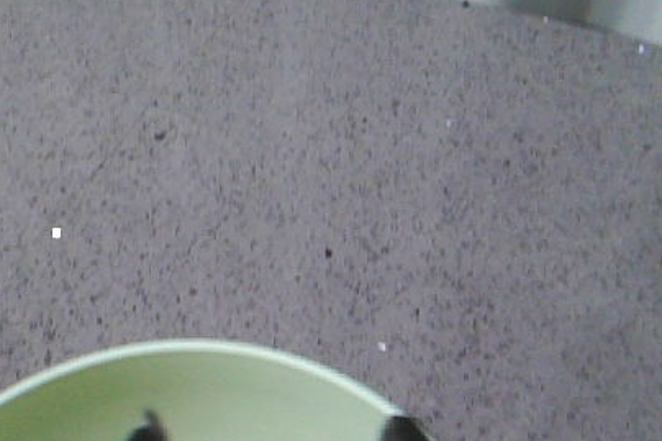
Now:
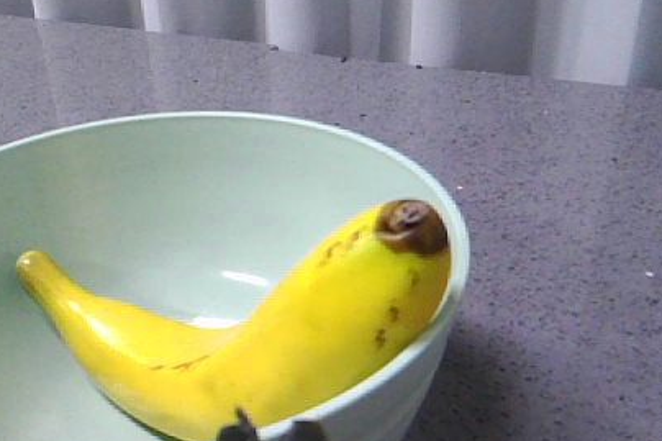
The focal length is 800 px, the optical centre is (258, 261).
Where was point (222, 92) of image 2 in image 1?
[223, 46]
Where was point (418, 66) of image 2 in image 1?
[465, 2]
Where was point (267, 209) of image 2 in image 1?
out of view
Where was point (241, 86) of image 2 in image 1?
[247, 34]
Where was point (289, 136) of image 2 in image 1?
[327, 394]
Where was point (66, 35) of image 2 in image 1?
out of view
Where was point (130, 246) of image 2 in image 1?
out of view
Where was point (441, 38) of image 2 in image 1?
out of view
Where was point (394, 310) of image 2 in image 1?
out of view
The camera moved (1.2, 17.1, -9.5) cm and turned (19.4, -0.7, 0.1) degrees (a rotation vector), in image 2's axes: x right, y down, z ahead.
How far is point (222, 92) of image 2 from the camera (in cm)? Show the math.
In image 1: (223, 46)
Lens distortion: small
Corrected for the turn = (223, 46) rotated by (-19.4, 0.7, -0.1) degrees = (234, 322)
Parallax in y = 322 - 92 = 230 px
Pixels from centre = 322 - 261 = 61 px
Depth = (focal length × move down - pixels from centre × move ahead) / parallax = (800 × 17.1 - 61 × (-9.5)) / 230 = (13680 - (-579.5)) / 230 = 14259.5 / 230 = 62.0 cm
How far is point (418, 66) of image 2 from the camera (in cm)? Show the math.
In image 1: (465, 2)
Lens distortion: small
Corrected for the turn = (465, 2) rotated by (-19.4, 0.7, -0.1) degrees = (465, 281)
Parallax in y = 281 - 66 = 215 px
Pixels from centre = 281 - 261 = 20 px
Depth = (focal length × move down - pixels from centre × move ahead) / parallax = (800 × 17.1 - 20 × (-9.5)) / 215 = (13680 - (-190)) / 215 = 13870 / 215 = 64.5 cm
